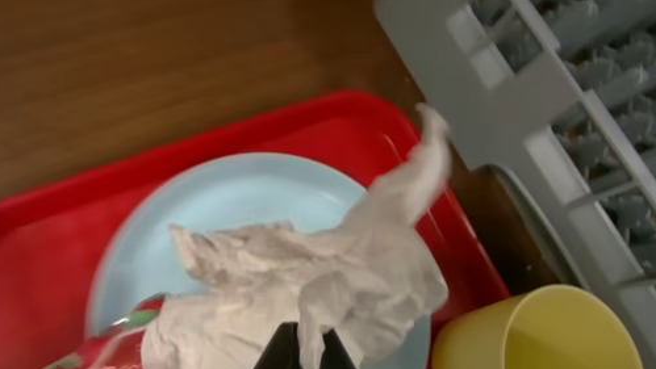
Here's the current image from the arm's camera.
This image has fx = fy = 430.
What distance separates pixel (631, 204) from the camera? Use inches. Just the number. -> 9.2
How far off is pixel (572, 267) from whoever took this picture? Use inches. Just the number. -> 10.6
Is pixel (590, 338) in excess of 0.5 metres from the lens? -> no
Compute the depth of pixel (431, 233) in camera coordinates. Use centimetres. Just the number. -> 29.0
